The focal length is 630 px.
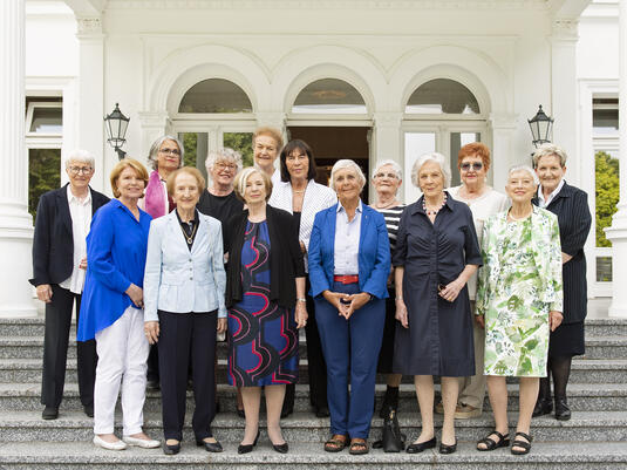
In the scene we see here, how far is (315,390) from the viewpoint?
14.1 feet

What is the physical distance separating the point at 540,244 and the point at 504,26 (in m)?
6.06

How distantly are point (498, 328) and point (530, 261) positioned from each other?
447mm

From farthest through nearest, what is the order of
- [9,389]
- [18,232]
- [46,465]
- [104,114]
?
[104,114] > [18,232] > [9,389] > [46,465]

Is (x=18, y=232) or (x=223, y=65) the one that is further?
(x=223, y=65)

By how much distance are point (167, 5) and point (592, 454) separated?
25.2 ft

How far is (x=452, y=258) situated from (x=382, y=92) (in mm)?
5552

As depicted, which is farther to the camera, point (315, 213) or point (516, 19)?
point (516, 19)

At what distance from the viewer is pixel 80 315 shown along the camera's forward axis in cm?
396

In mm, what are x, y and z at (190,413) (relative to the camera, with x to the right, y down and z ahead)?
(-859, 1244, 4366)

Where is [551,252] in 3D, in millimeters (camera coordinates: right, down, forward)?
(1436, 106, 3810)

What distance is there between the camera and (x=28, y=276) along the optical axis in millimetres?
6070

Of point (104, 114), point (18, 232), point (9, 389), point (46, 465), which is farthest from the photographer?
point (104, 114)

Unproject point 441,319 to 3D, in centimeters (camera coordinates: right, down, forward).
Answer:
(77, 51, 380)

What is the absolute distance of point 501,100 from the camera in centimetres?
889

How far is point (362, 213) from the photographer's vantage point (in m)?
3.90

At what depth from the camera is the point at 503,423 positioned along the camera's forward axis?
3.94 m

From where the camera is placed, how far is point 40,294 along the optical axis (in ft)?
13.4

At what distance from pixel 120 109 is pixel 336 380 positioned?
6229mm

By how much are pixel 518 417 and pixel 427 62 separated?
592 centimetres

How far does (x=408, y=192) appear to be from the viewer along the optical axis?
30.4 ft

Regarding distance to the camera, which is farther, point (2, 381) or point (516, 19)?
point (516, 19)

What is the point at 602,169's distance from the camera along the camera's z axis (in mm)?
10091
